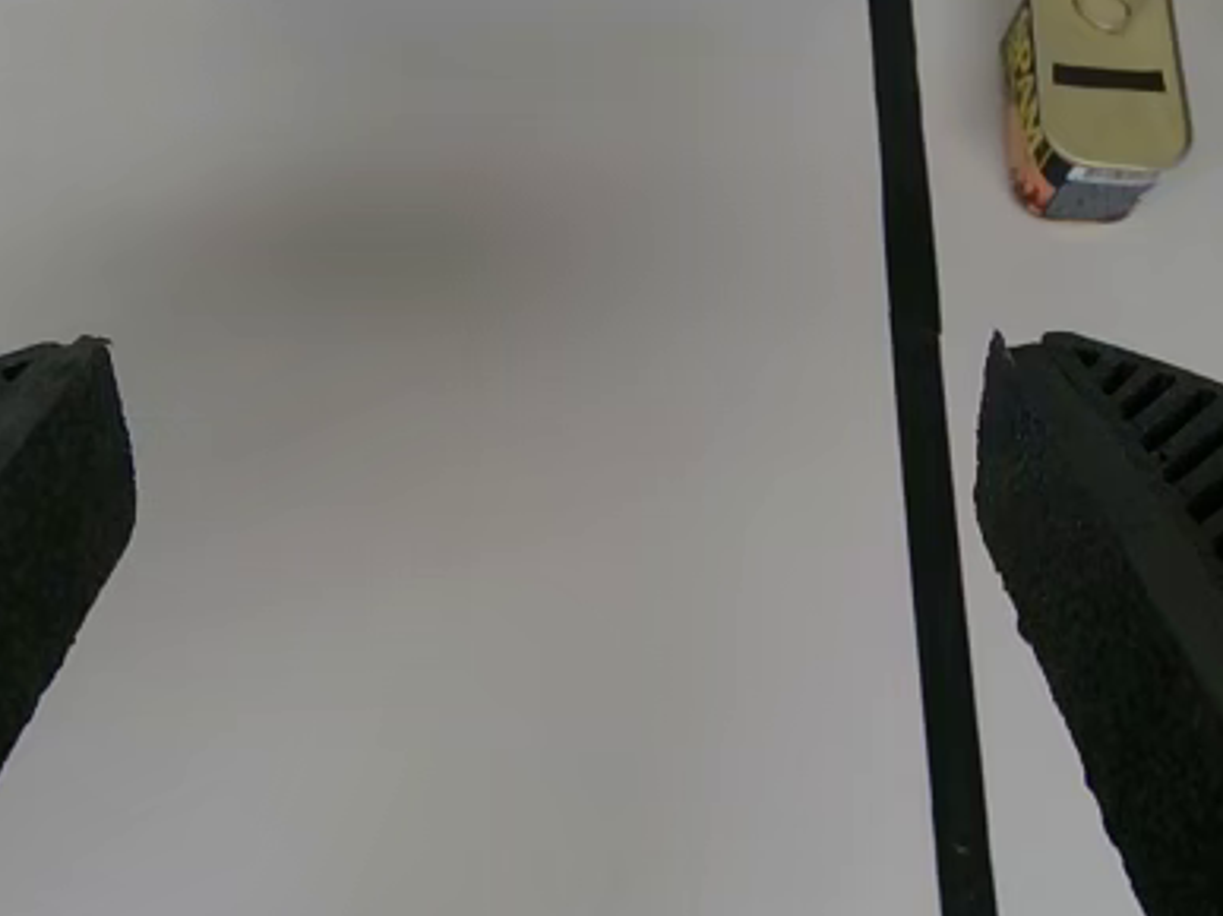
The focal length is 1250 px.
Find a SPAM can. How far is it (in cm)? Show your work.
Location: (1095, 58)
Endpoints: (1010, 87), (1184, 79)
Span in the image = √((1184 − 1010)² + (87 − 79)²) = 174 px
Real span ≈ 6.3 cm
Distance from the camera = focal length × real span ÷ span in the image = 1250 × 6.3 ÷ 174 = 45.3 cm
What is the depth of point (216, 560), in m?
0.43
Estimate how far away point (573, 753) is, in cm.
40.5
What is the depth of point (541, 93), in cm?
51.1
